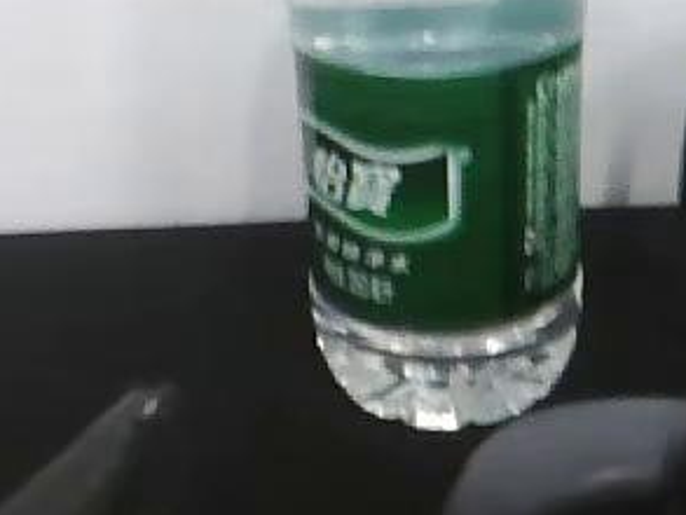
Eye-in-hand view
Prompt: Camera-to-point column 518, row 111 range in mm? A rough figure will do. Say it as you would aloud.
Response: Two hundred twelve millimetres

Prompt: checking depth order, point column 588, row 139 or point column 359, row 361 nearer the camera?
Response: Point column 359, row 361

Prompt: I want to know how far point column 321, row 101 is from the camera. In mm, please. A rough figure will do. Say it as you would aloud.
Response: Two hundred twenty-one millimetres

Prompt: Point column 181, row 321 and point column 202, row 216: which of them is farther from the lens?
Response: Point column 202, row 216

Prompt: Could you work out the distance between point column 518, row 111 and point column 181, row 321 in mm? A rough figure will do. Say it as you would aloud.
Response: One hundred seven millimetres

Prompt: How far away does point column 623, row 232 sit from the point where this was shot in mm? A rough figure will do. Say it as you would aloud.
Response: Three hundred five millimetres

